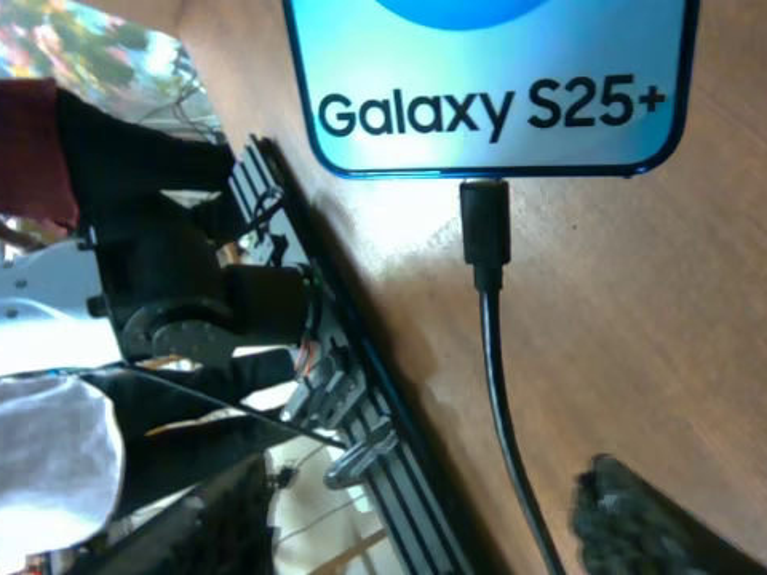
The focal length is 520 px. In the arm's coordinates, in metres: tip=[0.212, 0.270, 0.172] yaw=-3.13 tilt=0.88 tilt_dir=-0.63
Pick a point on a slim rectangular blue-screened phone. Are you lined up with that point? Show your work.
Slim rectangular blue-screened phone: pixel (492, 88)
Going straight down, the gripper lands at: (723, 383)
Gap right in the picture ≈ 0.010 m (measured parallel to the ground, though from here the point appears left of the landing spot)
Gap up in the picture ≈ 0.071 m
Picture right, in the arm's axes = (cos(yaw), sin(yaw)) = (cos(-3.13), sin(-3.13)) = (-1.000, -0.012)
Picture up, in the arm's axes = (-sin(yaw), cos(yaw)) = (0.012, -1.000)
Move = gap right × picture right + gap up × picture up = 0.010 × (-1.000, -0.012) + 0.071 × (0.012, -1.000) = (-0.009, -0.071) m
Goal = tip + move = (0.212, 0.270) + (-0.009, -0.071) = (0.203, 0.199) m
Distance to move = √((-0.009)² + (-0.071)²) = 0.072 m
Lined up (within 0.02 m)? 0.072 ≥ 0.02, so no
